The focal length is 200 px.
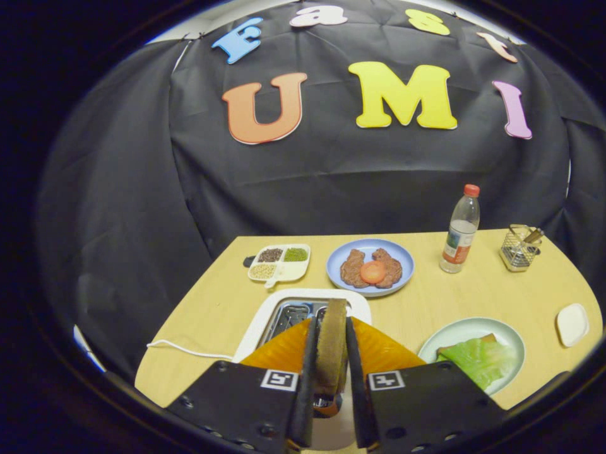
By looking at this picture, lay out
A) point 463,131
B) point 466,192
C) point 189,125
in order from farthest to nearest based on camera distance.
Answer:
point 189,125 → point 463,131 → point 466,192

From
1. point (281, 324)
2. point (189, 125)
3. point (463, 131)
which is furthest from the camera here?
point (189, 125)

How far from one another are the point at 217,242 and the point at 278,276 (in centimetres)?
56.0

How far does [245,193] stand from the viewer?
0.783m

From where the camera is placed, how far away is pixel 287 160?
696 mm

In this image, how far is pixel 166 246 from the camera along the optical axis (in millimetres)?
703

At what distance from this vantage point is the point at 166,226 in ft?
2.311

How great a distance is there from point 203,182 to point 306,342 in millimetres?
867

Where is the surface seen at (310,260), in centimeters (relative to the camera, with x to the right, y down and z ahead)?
(2.0, 10.7, 55.6)

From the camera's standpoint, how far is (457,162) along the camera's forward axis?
0.530 meters

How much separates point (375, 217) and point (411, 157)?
0.288 metres

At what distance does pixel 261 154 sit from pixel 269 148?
38mm

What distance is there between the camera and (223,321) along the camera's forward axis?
37.8 centimetres

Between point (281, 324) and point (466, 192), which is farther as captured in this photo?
point (466, 192)

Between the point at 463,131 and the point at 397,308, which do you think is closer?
the point at 397,308

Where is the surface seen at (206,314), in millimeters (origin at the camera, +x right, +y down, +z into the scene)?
(-239, 233, 400)

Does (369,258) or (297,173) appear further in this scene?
(297,173)

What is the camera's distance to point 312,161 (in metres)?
0.681

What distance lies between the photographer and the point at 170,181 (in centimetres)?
70.4

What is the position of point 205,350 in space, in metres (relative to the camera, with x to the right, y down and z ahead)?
(-0.213, 0.278, 0.296)

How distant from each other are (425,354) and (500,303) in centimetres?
22.8

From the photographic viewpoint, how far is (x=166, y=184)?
685 millimetres

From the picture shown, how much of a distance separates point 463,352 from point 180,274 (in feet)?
3.193
